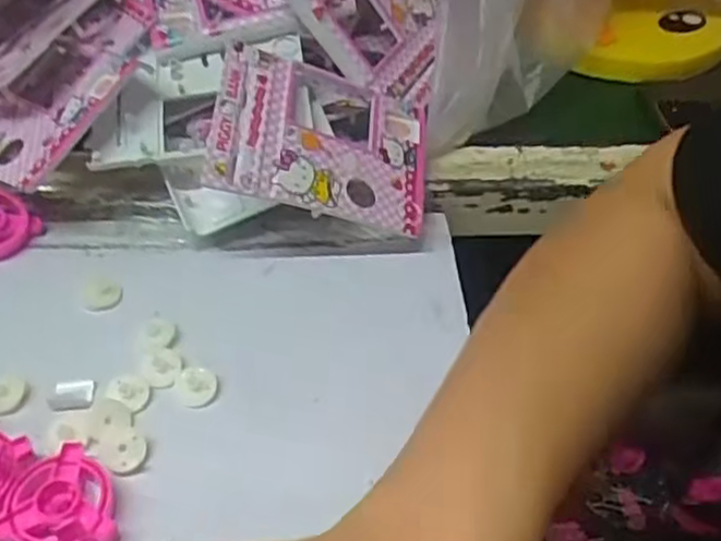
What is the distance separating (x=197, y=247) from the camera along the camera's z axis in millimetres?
499

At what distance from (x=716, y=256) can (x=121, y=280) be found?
32.7 cm

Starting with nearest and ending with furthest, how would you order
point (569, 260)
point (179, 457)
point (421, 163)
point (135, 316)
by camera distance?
point (569, 260) < point (179, 457) < point (135, 316) < point (421, 163)

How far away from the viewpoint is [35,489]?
0.364m

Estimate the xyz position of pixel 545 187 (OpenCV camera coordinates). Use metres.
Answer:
(0.126, -0.057, 0.539)

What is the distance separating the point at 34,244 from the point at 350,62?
0.801ft

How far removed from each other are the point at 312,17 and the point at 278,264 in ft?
0.557

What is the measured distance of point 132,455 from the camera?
39.0 cm

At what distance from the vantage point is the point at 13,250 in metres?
0.491

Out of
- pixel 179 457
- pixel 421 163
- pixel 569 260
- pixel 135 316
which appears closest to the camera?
pixel 569 260

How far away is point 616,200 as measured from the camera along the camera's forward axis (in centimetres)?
36.8

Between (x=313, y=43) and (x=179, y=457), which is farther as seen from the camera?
(x=313, y=43)

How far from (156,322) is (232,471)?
10.5 cm

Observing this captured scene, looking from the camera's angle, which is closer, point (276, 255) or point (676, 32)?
point (276, 255)

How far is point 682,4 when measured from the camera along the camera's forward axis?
71.2 centimetres

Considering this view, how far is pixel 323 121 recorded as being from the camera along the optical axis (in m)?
0.526

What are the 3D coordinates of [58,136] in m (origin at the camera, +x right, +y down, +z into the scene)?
(-0.187, -0.083, 0.473)

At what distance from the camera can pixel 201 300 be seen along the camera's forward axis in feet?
1.538

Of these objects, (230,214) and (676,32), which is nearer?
(230,214)

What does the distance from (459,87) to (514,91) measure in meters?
0.071

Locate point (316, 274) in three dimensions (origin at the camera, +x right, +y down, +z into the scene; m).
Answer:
(-0.028, 0.002, 0.494)

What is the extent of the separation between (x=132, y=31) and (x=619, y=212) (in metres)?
0.353

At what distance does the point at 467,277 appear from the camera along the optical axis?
59.0 cm
